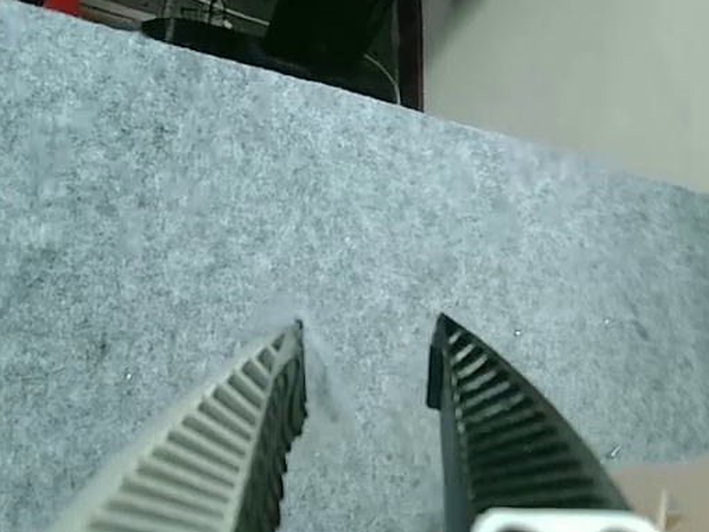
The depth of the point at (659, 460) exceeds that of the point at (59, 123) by 1.8 inches.
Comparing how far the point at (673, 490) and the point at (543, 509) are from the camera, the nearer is the point at (543, 509).
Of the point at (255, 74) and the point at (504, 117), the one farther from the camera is the point at (504, 117).
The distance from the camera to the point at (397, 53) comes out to 58.6 inches.
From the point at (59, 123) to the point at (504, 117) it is 34.2 inches.
